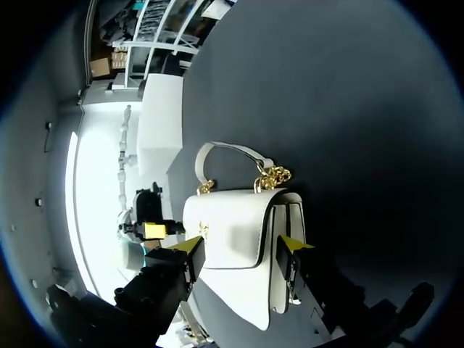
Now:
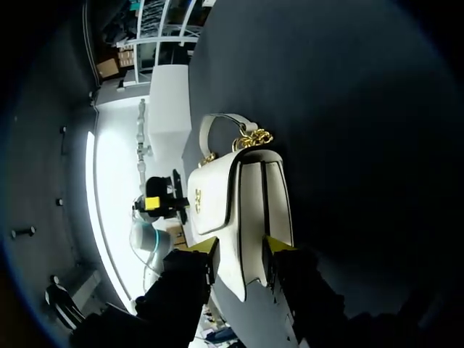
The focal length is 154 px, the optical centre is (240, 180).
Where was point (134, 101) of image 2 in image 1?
[120, 106]
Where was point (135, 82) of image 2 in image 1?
[124, 86]
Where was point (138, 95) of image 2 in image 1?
[125, 100]
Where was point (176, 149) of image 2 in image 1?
[162, 164]
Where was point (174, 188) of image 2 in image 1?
[152, 201]
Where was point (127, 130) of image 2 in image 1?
[111, 135]
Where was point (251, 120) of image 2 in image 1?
[265, 156]
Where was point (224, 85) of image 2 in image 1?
[229, 111]
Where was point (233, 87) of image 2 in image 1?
[242, 115]
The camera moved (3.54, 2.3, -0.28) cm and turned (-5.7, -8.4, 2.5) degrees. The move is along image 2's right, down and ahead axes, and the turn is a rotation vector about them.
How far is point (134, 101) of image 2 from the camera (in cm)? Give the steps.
In image 1: (120, 106)
Lens distortion: too large to triangulate
Depth by eye ≈ 227.7 cm
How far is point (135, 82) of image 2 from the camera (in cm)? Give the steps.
In image 1: (124, 86)
Lens distortion: too large to triangulate
Depth by eye ≈ 214.7 cm
